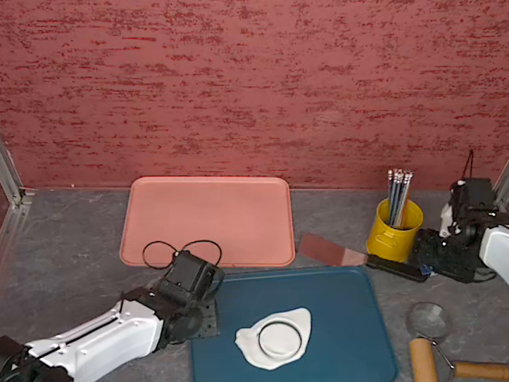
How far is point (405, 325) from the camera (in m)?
1.01
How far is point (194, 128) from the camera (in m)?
1.13
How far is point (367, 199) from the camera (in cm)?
122.3
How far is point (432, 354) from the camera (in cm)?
93.8
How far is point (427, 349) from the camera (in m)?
0.94
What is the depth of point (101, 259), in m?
1.11
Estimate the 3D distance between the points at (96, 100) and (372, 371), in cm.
77.0
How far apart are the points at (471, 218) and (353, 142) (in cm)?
46.8
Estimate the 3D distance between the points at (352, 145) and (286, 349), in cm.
50.4
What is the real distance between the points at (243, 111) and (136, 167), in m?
0.30
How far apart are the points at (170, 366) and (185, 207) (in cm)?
39.4
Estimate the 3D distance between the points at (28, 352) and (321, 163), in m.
0.87
